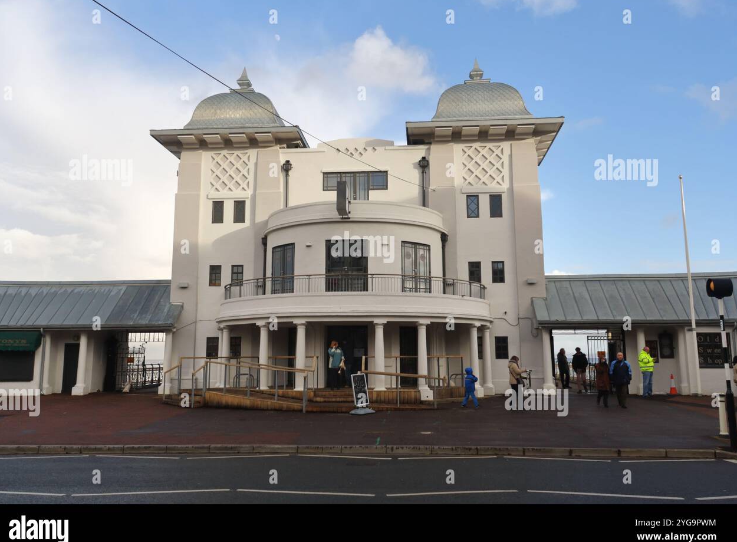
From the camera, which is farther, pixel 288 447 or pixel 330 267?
pixel 330 267

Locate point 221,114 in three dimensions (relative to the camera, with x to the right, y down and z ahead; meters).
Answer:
(-7.19, -7.69, 27.09)

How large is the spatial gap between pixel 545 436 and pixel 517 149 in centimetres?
1639

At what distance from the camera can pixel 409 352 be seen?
22.6m

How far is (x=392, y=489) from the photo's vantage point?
7562mm

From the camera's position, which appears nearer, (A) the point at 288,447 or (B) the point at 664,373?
(A) the point at 288,447

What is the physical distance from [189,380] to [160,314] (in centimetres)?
326

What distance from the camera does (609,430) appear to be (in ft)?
43.0

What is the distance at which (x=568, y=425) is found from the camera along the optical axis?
13.9 metres

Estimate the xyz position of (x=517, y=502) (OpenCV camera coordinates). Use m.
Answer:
(1.82, 2.82, 6.74)

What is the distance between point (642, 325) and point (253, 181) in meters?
18.3

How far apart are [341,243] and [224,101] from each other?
11.2 meters

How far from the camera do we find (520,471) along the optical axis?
29.1 feet

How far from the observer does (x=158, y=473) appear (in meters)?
8.78

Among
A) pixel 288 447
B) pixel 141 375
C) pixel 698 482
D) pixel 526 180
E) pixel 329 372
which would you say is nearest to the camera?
pixel 698 482

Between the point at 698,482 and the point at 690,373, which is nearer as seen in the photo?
the point at 698,482

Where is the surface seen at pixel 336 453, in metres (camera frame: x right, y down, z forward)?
(-0.64, 3.61, 10.88)

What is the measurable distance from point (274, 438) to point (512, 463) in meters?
5.24

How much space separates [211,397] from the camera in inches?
753

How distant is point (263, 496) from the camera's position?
7.05m

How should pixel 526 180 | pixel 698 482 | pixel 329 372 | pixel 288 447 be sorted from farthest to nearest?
pixel 526 180
pixel 329 372
pixel 288 447
pixel 698 482

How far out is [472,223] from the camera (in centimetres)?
2505

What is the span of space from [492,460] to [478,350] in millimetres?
13913
